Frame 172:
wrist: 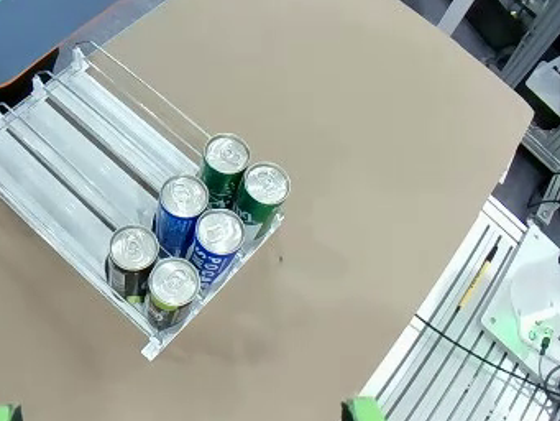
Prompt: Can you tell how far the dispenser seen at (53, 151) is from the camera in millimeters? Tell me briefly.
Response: Looks like 735 mm.

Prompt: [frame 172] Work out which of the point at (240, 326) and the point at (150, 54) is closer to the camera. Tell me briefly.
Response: The point at (240, 326), I think.

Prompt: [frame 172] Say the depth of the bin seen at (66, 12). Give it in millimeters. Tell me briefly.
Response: Somewhere near 533 mm.

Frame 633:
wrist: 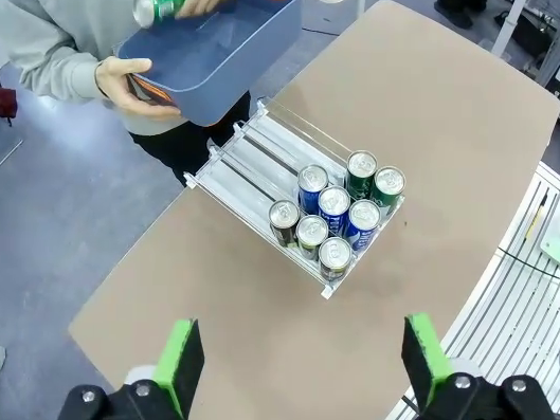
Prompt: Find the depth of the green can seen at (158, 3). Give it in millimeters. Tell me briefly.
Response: 505 mm.

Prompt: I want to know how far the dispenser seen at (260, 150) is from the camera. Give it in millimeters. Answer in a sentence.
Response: It's 806 mm away.

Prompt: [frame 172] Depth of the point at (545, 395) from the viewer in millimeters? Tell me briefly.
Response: Approximately 942 mm.

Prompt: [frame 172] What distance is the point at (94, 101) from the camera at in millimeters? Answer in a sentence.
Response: It's roughly 785 mm from the lens.

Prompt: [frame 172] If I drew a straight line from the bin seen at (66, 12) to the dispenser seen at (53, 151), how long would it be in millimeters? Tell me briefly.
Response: Roughly 251 mm.

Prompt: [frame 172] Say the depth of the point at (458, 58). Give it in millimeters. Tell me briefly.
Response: 1028 mm from the camera.

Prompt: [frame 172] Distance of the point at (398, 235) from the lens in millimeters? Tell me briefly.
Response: 826 mm from the camera.

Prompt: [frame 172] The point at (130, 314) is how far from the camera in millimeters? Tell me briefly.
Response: Roughly 666 mm from the viewpoint.

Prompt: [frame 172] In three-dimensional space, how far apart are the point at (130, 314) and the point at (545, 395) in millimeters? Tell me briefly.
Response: Estimated: 734 mm.

